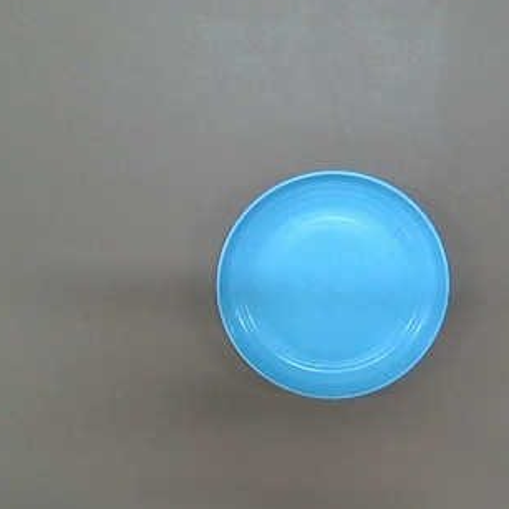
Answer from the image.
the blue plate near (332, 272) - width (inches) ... 7.7
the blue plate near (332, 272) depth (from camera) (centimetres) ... 56.2
